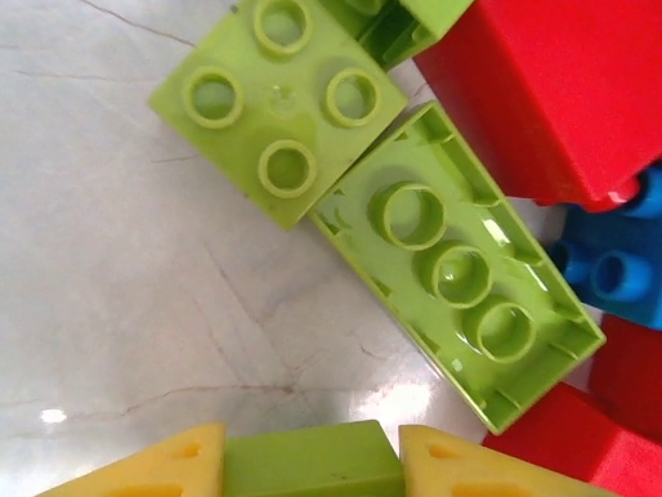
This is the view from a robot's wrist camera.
How far is the lime green lego brick at (308, 466) from where the picture was taken? Answer: 7.9 cm.
Checking: how far is point (304, 314) from my camera right now? Answer: 11.0 cm.
Estimate the distance from the camera to the blue pile brick at (660, 254). Answer: 9.1 cm.
What's the spatial distance between the lime green lego brick at (308, 466) and point (376, 461)? Answer: 1.1 cm.
I need to know which is nearer the camera, point (376, 461) or point (263, 359). Answer: Point (376, 461).
How far is the red brick at (577, 68) from me, looking through this camera? Answer: 8.1 cm.
